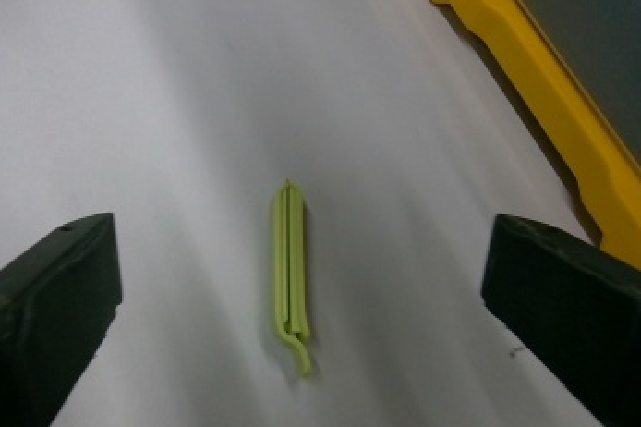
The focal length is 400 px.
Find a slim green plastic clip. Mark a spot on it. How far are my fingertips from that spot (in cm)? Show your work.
Where the fingertips would meet: at (299, 228), depth ≈ 11.2 cm
Slim green plastic clip: at (290, 265), depth ≈ 13.8 cm
Forward = object depth - fingertip depth = 13.8 - 11.2 = 2.6 cm
Right of the fingertips ≈ -0.1 cm
Down from the fingertips ≈ 1.4 cm
Straight-line distance = √(forward² + right² + down²) = √(2.6² + (-0.1)² + 1.4²) = 3.0 cm
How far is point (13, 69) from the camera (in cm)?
16.0
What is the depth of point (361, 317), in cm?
14.7
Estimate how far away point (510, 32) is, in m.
0.175
